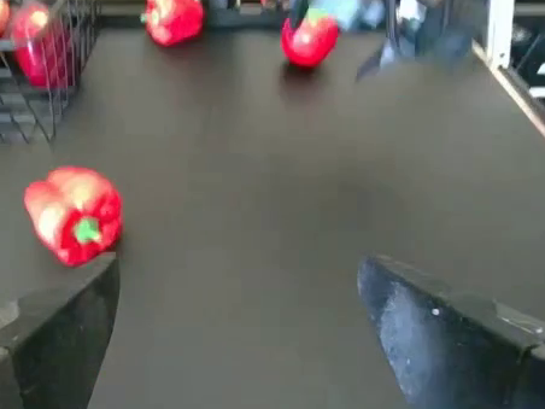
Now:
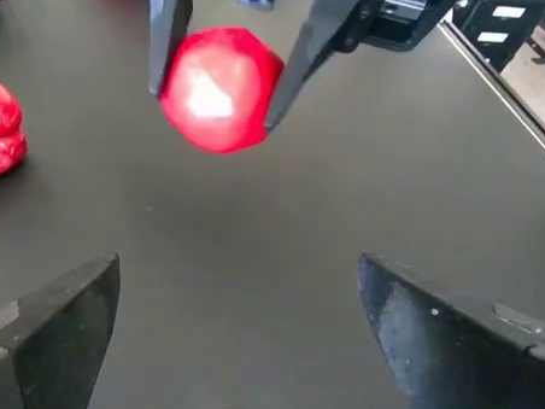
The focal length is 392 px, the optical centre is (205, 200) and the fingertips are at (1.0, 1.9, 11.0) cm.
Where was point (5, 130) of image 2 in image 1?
[109, 218]
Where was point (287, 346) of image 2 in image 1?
out of view
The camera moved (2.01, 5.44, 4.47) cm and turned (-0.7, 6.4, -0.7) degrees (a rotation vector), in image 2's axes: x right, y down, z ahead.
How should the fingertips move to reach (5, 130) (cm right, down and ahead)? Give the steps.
Same point in image 1: (109, 218)
Lens distortion: small
With the camera's turn undone = (109, 218) rotated by (0.7, -6.4, 0.7) degrees = (61, 212)
Disparity in y = 212 - 130 = 82 px
Pixels from centre = 212 - 200 = 12 px
Depth = (focal length * move down - pixels from centre * move ahead) / disparity = (392 * 5.44 - 12 * 4.47) / 82 = (2132.48 - 53.64) / 82 = 2078.84 / 82 = 25.4 cm
Right of the camera ≈ -13.1 cm
Down from the camera ≈ -4.6 cm
Offset = (right, down, depth) - fingertips = (-13.1, -4.6, 25.4) - (1.0, 1.9, 11.0) = (-14.1, -6.5, 14.4) cm
Would closing now pinch that exact spot? no
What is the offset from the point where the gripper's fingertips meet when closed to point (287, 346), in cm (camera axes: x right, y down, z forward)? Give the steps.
Same point in image 1: out of view, so can't triangulate
Estimated depth ≈ 21.5 cm
Right of the camera = (x - centre x) * depth / focal length = (287 - 205) * 21.5 / 392 = 4.5 cm
Down from the camera = (y - centre y) * depth / focal length = (346 - 200) * 21.5 / 392 = 8.0 cm
Offset = (right, down, depth) - fingertips = (4.5, 8.0, 21.5) - (1.0, 1.9, 11.0) = (3.5, 6.1, 10.5) cm
Would closing now pinch that exact spot? no
